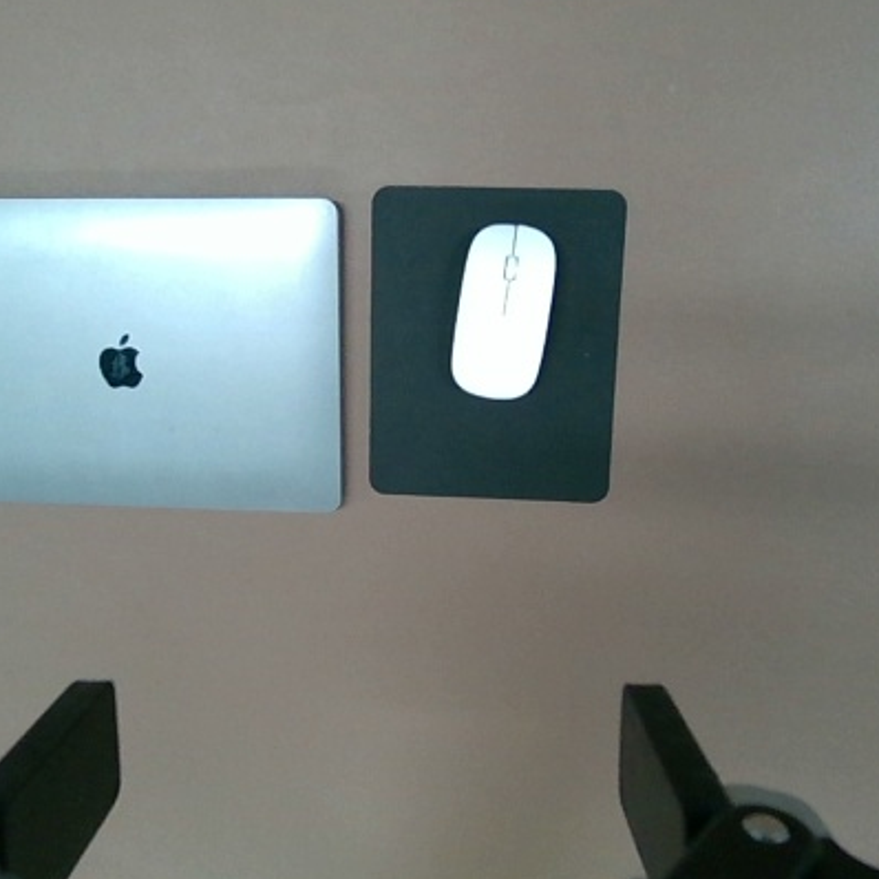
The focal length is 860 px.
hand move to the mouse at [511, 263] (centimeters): right by 7 / up by 12 / forward by 39
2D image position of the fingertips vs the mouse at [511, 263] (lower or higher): lower
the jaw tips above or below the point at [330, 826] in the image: above
